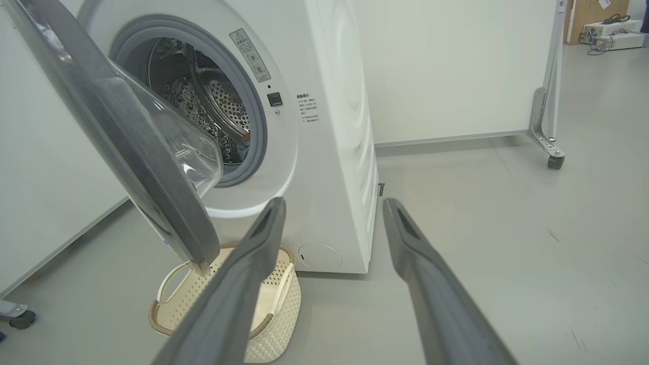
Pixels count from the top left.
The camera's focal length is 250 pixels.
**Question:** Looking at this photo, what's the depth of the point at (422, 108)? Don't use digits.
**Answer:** eighty-nine centimetres

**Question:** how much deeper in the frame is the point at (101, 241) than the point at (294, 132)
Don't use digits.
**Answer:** sixty-six centimetres

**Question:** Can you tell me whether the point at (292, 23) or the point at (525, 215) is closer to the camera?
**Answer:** the point at (292, 23)

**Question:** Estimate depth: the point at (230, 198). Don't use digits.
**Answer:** fifty-five centimetres

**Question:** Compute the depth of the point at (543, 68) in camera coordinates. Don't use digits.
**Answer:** seventy-three centimetres

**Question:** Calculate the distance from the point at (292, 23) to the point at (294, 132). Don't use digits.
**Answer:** fifteen centimetres

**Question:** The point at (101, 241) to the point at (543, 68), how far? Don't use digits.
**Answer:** one hundred eighty centimetres

